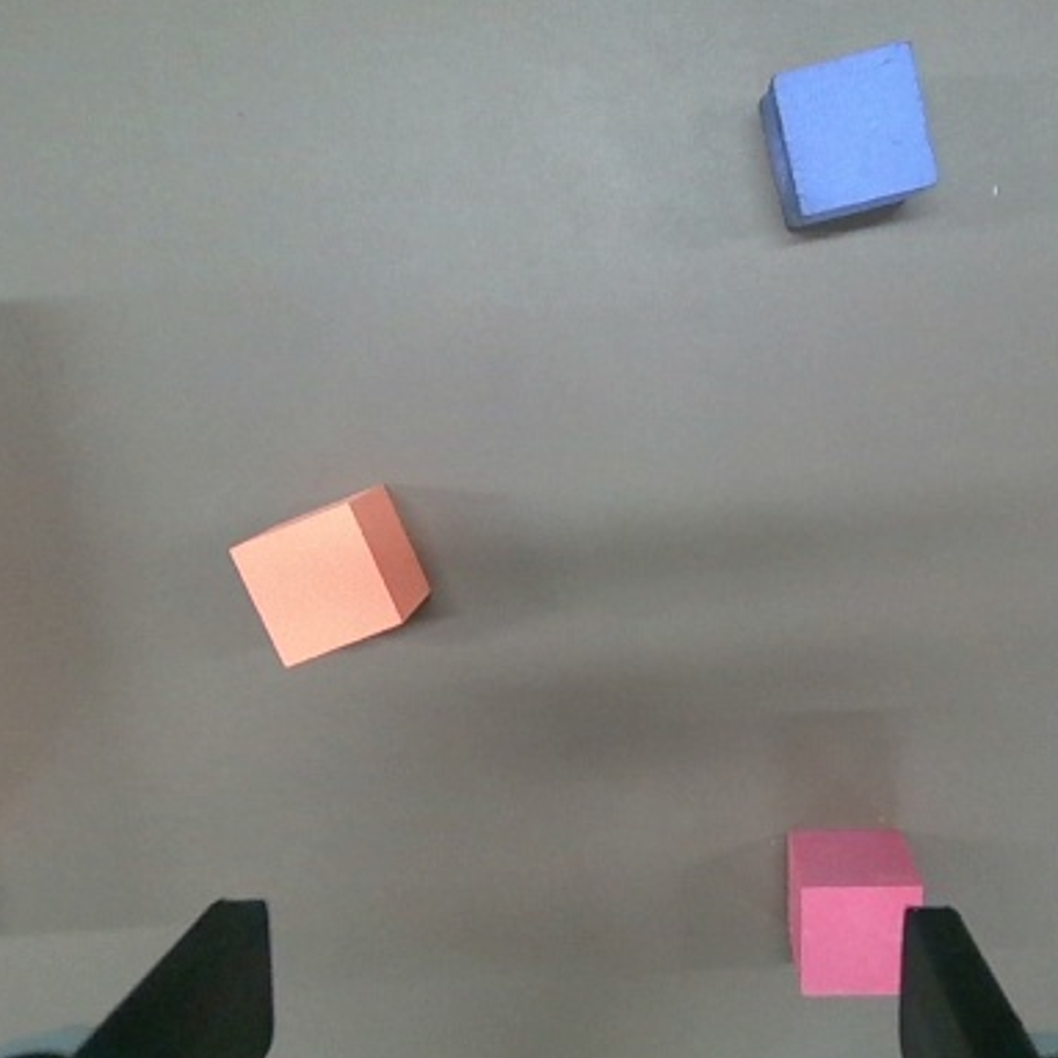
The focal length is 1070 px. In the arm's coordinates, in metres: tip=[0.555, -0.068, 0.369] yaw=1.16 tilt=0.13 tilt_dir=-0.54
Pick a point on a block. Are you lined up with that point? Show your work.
Block: pixel (332, 575)
Where the gripper would land: (649, 487)
Gap right in the picture ≈ -0.140 m
Gap up in the picture ≈ -0.026 m
Picture right, in the arm's axes = (cos(yaw), sin(yaw)) = (cos(1.16), sin(1.16)) = (0.399, 0.917)
Picture up, in the arm's axes = (-sin(yaw), cos(yaw)) = (-0.917, 0.399)
Move = gap right * picture right + gap up * picture up = -0.140 * (0.399, 0.917) + (-0.026) * (-0.917, 0.399) = (-0.032, -0.139) m
New position = tip + move = (0.555, -0.068) + (-0.032, -0.139) = (0.523, -0.207) m
Distance to move = sqrt((-0.032)^2 + (-0.139)^2) = 0.143 m
Lined up (within 0.02 m)? 0.143 >= 0.02, so no
